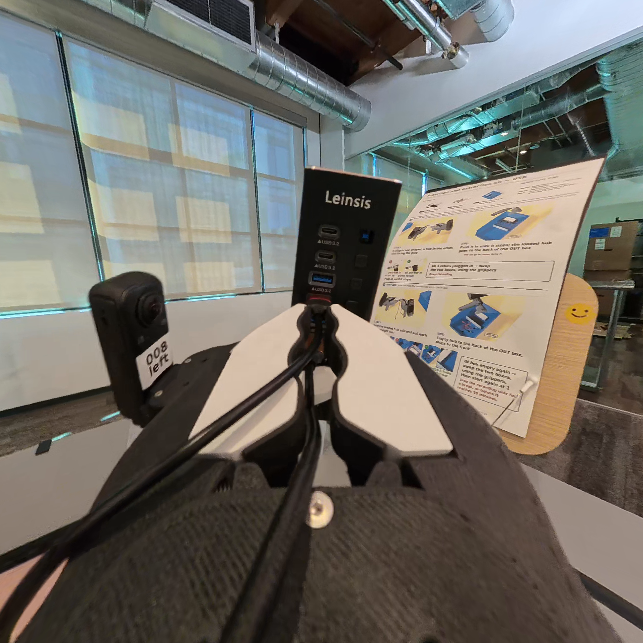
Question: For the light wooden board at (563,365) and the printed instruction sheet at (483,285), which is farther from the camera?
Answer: the printed instruction sheet

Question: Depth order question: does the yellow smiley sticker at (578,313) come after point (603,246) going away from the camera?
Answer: nope

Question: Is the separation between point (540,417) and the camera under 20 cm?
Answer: nope

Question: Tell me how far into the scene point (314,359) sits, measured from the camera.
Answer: 17.7 cm

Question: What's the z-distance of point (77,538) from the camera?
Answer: 5.0 cm

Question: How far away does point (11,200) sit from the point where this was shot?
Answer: 193.9 cm

